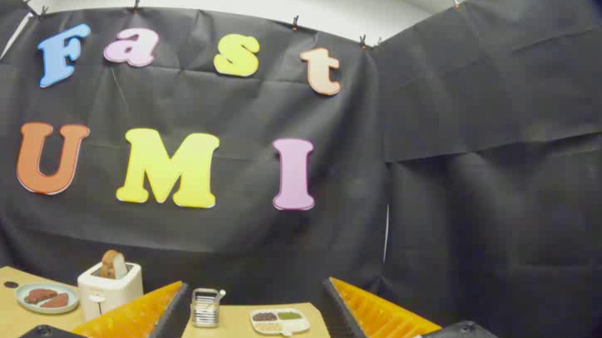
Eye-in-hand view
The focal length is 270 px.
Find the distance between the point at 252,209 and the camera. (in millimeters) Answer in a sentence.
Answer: The distance from the camera to the point at 252,209 is 925 mm.
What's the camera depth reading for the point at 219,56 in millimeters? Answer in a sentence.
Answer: The point at 219,56 sits 1037 mm from the camera.
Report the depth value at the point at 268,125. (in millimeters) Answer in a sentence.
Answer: The point at 268,125 appears at a camera distance of 1031 mm.
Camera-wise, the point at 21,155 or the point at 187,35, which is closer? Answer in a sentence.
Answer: Of the point at 187,35 and the point at 21,155, the one nearer the lens is the point at 21,155.
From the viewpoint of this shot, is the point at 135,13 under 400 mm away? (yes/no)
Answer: no
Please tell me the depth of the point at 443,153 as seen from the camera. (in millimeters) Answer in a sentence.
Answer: The z-distance from the camera to the point at 443,153 is 925 mm.
